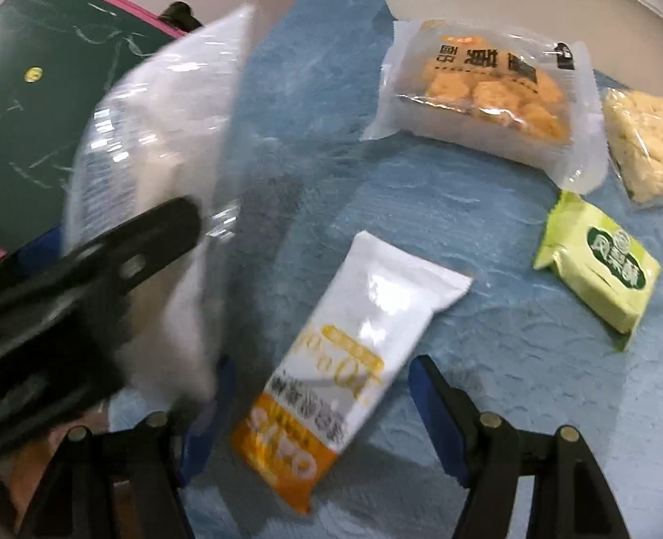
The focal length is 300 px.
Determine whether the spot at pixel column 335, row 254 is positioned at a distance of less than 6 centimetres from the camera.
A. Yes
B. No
B

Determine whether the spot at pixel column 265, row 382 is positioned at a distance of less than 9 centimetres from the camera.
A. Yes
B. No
B

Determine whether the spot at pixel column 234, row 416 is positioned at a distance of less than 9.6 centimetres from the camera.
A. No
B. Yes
A

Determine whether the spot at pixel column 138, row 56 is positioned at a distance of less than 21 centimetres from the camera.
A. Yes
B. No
B

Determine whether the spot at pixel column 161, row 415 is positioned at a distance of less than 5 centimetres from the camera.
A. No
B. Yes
A

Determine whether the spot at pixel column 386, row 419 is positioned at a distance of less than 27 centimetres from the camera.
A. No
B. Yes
B

